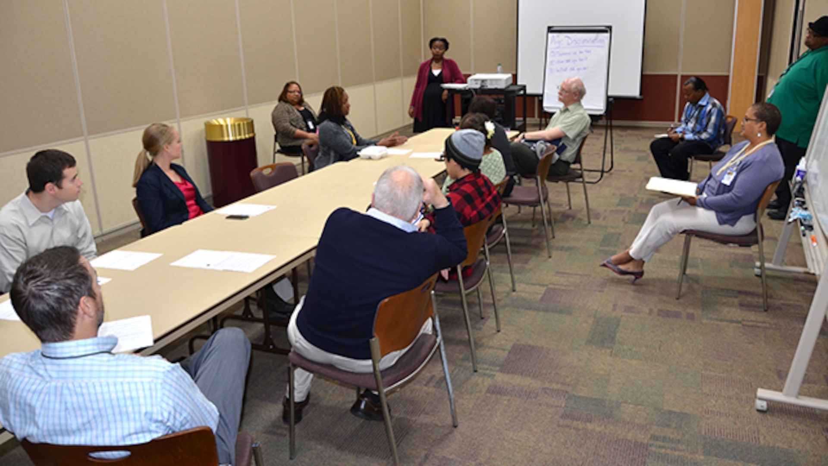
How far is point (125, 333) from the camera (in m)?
2.01
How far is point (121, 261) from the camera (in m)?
2.70
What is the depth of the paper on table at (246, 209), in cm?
343.6
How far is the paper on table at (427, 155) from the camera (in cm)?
475.8
